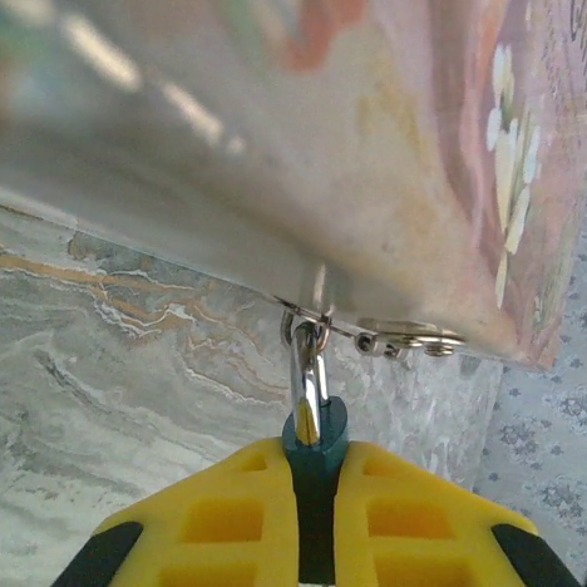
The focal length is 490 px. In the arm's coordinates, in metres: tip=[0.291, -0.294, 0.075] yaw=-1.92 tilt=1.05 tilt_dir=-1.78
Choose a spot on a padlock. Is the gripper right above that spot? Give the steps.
Padlock: at (315, 434)
Where the gripper would land: (112, 390)
Offset right in the picture: about -0.006 m, ignoring height (the point only appears right of the landing spot because of the viewpoint)
Offset up in the picture: about 0.013 m, ignoring height (the point only appears below the landing spot because of the viewpoint)
Picture right, in the arm's axes = (cos(yaw), sin(yaw)) = (cos(-1.92), sin(-1.92)) = (-0.342, -0.940)
Picture up, in the arm's axes = (-sin(yaw), cos(yaw)) = (0.940, -0.342)
Move = offset right * picture right + offset up * picture up = -0.006 * (-0.342, -0.940) + 0.013 * (0.940, -0.342) = (0.014, 0.001) m
Goal = tip + move = (0.291, -0.294) + (0.014, 0.001) = (0.305, -0.293) m
Distance to move = sqrt(0.014^2 + 0.001^2) = 0.014 m
Lined up (within 0.02 m)? 0.014 < 0.02, so yes
